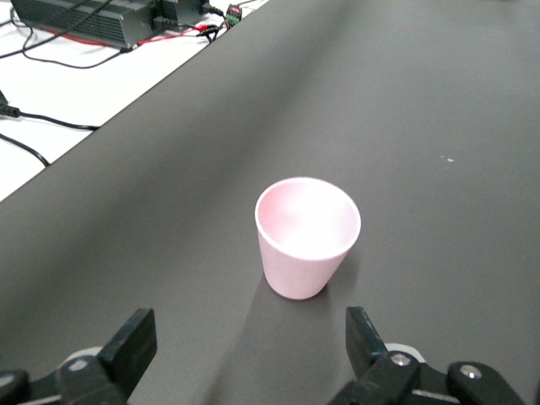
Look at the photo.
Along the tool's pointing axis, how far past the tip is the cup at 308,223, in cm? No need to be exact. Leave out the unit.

12

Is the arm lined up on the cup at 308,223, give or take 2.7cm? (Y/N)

N

